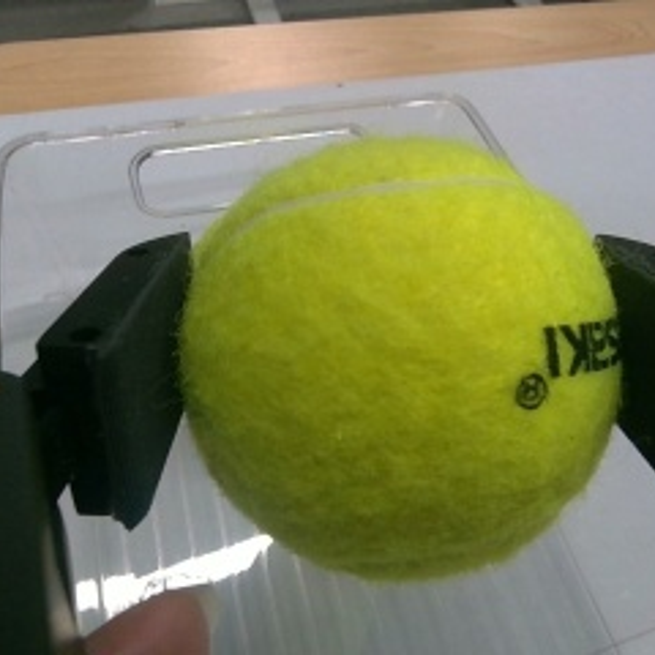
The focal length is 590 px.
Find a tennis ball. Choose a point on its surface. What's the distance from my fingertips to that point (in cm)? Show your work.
Where the fingertips would meet: at (378, 302), depth ≈ 10.8 cm
Tennis ball: at (402, 369), depth ≈ 7.5 cm
Ahead = object depth - fingertip depth = 7.5 - 10.8 = -3.3 cm
Right of the fingertips ≈ 0.2 cm
Down from the fingertips ≈ 1.0 cm
Straight-line distance = √(ahead² + right² + down²) = √((-3.3)² + 0.2² + 1.0²) = 3.5 cm
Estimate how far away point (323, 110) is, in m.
0.32
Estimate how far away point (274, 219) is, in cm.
8.2
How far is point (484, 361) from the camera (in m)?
0.07
